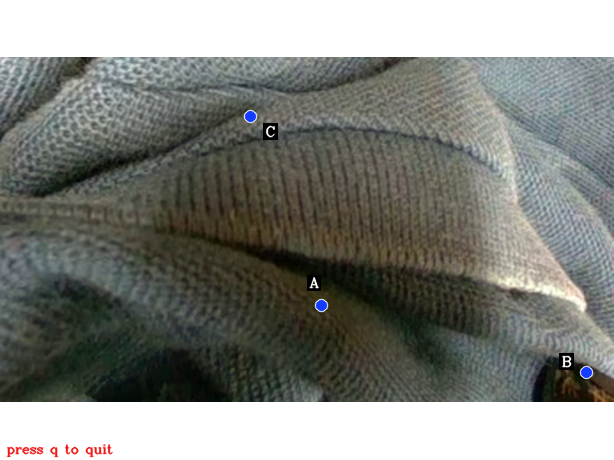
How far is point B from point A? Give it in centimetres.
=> 4.3
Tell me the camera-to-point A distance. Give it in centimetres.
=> 7.7
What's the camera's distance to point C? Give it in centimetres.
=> 8.4
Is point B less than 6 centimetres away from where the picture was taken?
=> no
